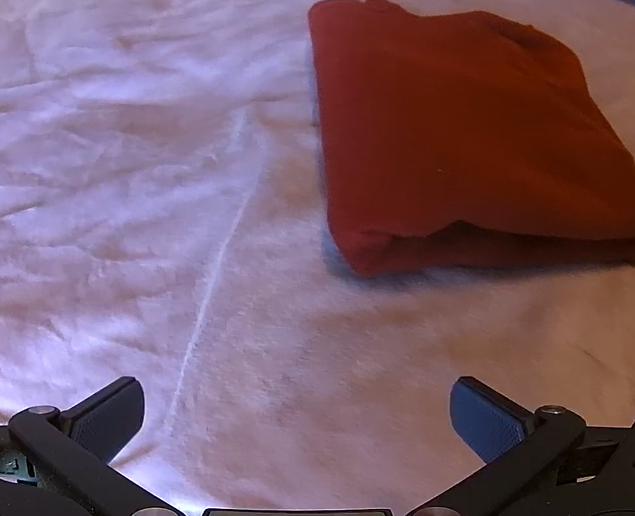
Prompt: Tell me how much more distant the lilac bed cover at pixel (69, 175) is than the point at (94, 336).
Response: The gap is 0.069 m.

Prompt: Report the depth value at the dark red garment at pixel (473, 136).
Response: I'd estimate 0.275 m.

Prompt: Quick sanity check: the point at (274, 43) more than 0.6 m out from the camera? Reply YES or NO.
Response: NO

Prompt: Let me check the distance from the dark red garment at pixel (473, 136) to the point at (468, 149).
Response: My estimate is 0.014 m.

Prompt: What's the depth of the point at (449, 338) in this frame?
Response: The camera is 0.262 m from the point at (449, 338).

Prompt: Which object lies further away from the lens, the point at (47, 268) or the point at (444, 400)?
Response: The point at (47, 268) sits farther back.

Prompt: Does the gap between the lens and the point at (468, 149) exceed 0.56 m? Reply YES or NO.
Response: NO

